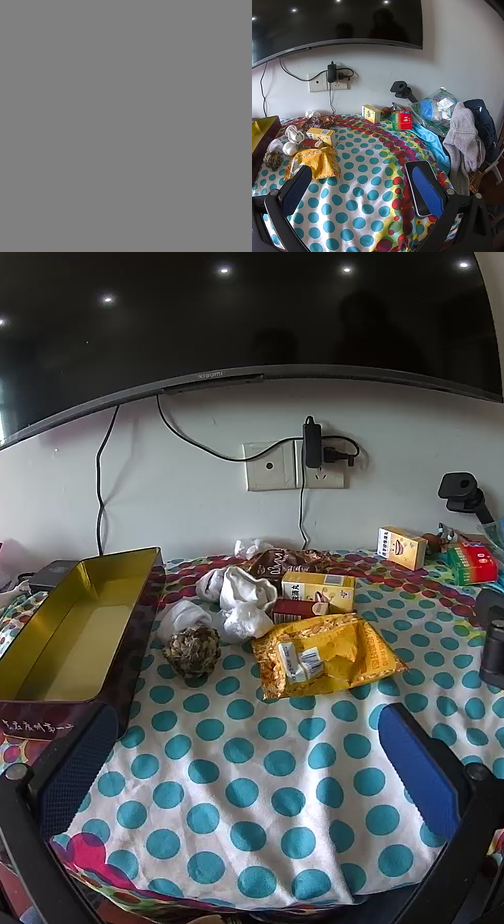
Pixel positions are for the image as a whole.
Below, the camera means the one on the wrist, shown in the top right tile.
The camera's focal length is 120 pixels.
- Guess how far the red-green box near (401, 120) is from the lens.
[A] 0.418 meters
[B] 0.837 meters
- A
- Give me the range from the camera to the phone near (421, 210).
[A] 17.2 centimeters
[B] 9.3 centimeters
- A
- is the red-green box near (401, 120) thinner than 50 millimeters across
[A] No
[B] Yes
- A
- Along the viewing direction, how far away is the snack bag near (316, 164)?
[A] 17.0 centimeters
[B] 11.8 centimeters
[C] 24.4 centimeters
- C
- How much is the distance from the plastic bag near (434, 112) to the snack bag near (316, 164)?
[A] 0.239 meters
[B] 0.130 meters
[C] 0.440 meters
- C
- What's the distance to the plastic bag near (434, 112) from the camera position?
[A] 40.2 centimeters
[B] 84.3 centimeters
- A
